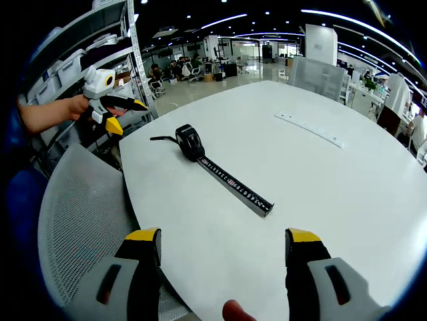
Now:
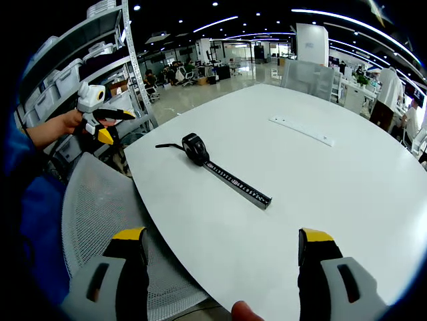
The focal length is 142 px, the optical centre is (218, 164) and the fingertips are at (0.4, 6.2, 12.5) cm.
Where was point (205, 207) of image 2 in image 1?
[194, 209]
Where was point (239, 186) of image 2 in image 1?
[235, 188]
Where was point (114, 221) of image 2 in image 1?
[97, 219]
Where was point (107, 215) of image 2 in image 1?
[91, 212]
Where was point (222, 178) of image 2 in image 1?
[217, 176]
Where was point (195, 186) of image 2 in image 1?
[188, 184]
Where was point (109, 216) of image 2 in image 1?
[92, 213]
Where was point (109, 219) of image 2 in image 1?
[92, 217]
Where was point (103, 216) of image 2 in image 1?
[86, 213]
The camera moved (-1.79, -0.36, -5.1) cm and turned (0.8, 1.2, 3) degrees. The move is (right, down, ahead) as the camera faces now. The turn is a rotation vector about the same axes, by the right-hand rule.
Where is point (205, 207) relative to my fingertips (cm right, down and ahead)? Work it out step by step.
Same point in image 1: (194, 209)
Lens distortion: small
Corrected for the turn = (194, 209) rotated by (-0.8, -1.2, -3) degrees = (193, 213)
Disparity in x = 193 − 205 = -12 px
Pixels from centre = 193 − 218 = -25 px
Depth = (focal length × move right − pixels from centre × move ahead) ÷ disparity = (142 × (-1.79) − (-25) × (-5.1)) ÷ (-12) = (-254.18 − 127.5) ÷ (-12) = -381.68 ÷ (-12) = 31.8 cm
Right of the camera ≈ -3.1 cm
Down from the camera ≈ 10.0 cm
Offset = (right, down, depth) − fingertips = (-3.1, 10.0, 31.8) − (0.4, 6.2, 12.5) = (-3.5, 3.8, 19.3) cm
Between the fingers? no
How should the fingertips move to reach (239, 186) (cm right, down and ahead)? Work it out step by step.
Same point in image 1: (235, 188)
Lens distortion: small
Corrected for the turn = (235, 188) rotated by (-0.8, -1.2, -3) degrees = (233, 189)
Disparity in x = 233 − 239 = -6 px, too small to triangulate
Depth by eye ≈ 33.9 cm
Right of the camera = (x − centre x) × depth ÷ focal length = (239 − 218) × 33.9 ÷ 142 = 5.0 cm
Down from the camera = (y − centre y) × depth ÷ focal length = (186 − 164) × 33.9 ÷ 142 = 5.3 cm
Offset = (right, down, depth) − fingertips = (5.0, 5.3, 33.9) − (0.4, 6.2, 12.5) = (4.6, -0.9, 21.4) cm
Between the fingers? no
